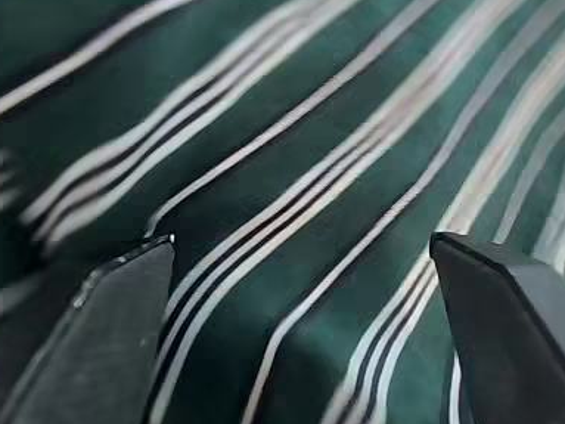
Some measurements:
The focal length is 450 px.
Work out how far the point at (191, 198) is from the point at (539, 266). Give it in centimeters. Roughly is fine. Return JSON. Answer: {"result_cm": 7}
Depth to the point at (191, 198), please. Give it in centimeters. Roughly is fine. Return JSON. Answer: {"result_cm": 10}
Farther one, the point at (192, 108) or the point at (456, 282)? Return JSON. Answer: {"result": "point at (192, 108)"}
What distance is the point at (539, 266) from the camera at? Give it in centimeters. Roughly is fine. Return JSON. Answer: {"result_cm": 7}
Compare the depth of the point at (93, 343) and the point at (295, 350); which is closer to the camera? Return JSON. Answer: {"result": "point at (93, 343)"}
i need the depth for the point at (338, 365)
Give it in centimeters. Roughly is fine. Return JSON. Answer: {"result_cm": 10}
